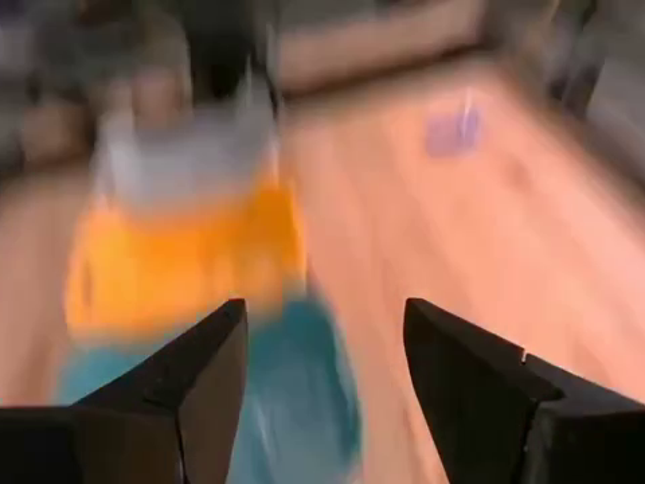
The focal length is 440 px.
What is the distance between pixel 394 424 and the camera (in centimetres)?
33.3

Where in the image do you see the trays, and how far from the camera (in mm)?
(188, 256), 445 mm

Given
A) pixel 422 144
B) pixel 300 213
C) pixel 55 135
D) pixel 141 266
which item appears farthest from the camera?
pixel 55 135

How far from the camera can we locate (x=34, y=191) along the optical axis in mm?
573

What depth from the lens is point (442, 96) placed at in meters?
0.58

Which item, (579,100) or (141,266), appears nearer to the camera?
(141,266)

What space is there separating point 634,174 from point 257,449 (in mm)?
433

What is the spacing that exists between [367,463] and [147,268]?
27.9 cm

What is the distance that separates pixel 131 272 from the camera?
431mm

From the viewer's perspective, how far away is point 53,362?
39.9cm

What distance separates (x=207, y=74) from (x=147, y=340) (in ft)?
1.12

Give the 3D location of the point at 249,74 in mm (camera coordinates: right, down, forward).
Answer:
(-94, -214, 550)

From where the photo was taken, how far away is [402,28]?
69.2 cm

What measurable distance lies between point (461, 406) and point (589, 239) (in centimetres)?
40.1

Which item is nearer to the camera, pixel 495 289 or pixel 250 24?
pixel 495 289

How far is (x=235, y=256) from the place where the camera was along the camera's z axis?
0.44m

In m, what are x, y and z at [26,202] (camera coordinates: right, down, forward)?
(-0.404, -0.054, 0.561)

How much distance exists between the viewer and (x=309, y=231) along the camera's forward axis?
464mm
